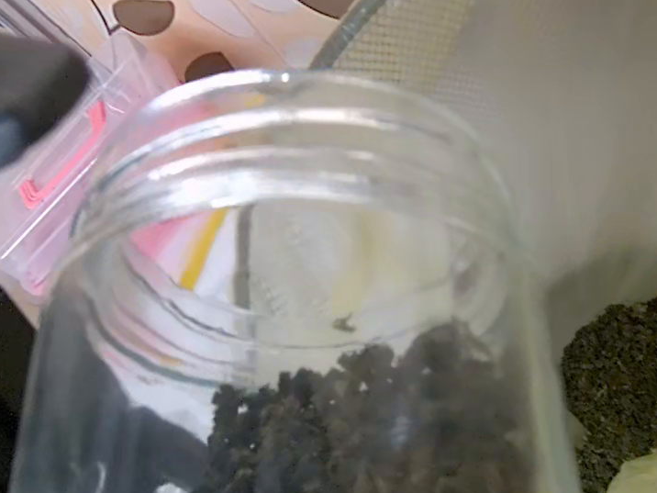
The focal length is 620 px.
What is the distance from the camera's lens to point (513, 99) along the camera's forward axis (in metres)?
0.318

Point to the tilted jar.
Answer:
[281, 420]

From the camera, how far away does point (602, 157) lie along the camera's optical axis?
32.9 centimetres

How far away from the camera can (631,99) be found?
296 mm

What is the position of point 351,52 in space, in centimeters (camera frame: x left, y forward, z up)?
(-0.9, 27.2, 7.3)

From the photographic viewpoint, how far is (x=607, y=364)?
0.407 m

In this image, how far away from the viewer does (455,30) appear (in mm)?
291

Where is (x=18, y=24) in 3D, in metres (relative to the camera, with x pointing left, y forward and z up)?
(0.402, 0.817, 0.263)

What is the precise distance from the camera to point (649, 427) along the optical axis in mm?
377

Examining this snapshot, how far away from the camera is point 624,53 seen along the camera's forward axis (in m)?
0.284

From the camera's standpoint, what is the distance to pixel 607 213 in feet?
1.180
